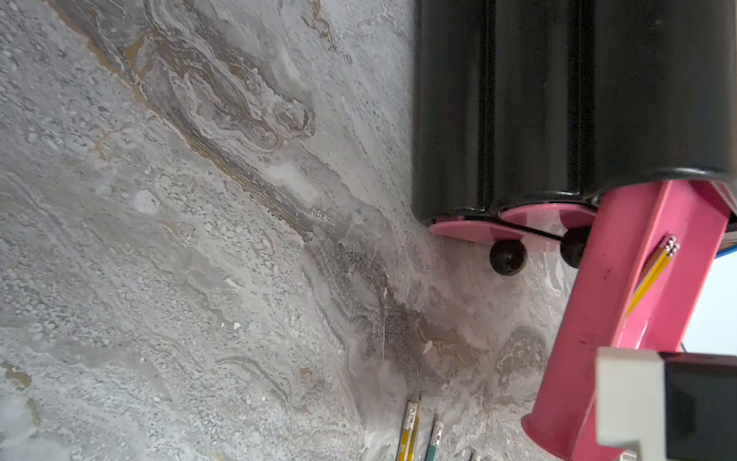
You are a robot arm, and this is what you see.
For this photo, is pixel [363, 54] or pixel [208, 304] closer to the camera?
Pixel [208, 304]
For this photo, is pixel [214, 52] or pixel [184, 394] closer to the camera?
Pixel [184, 394]
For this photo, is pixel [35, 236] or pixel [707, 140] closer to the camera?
Pixel [35, 236]
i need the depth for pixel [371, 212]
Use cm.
Roughly 28.2cm
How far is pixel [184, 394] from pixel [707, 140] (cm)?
Roughly 26.8cm
